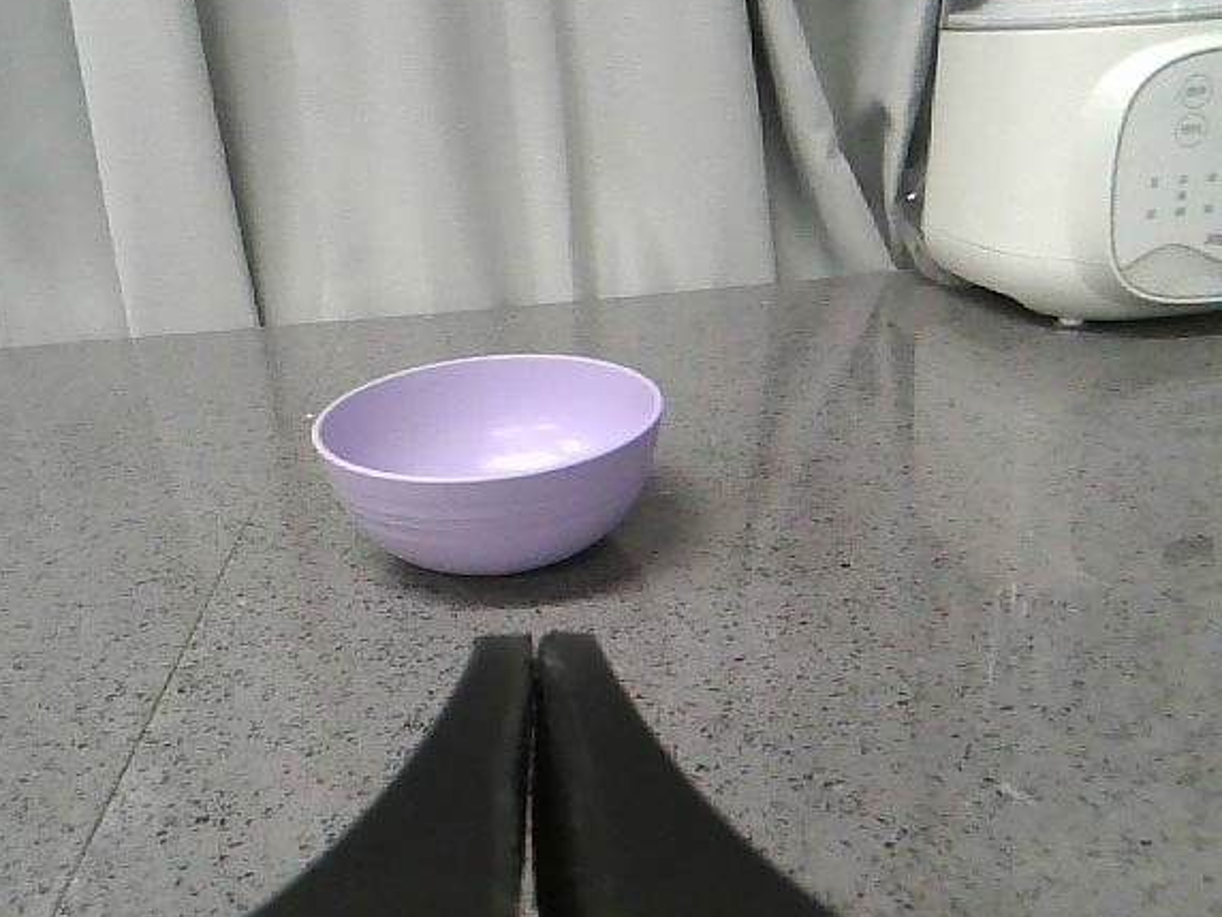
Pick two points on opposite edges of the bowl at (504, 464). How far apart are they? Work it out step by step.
True size ≈ 11.6 cm
Endpoints: (323, 464), (650, 464)
Size in the image = 650 - 323 = 327 px
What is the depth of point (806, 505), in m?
0.44
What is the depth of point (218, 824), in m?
0.29
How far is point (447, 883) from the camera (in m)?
0.07
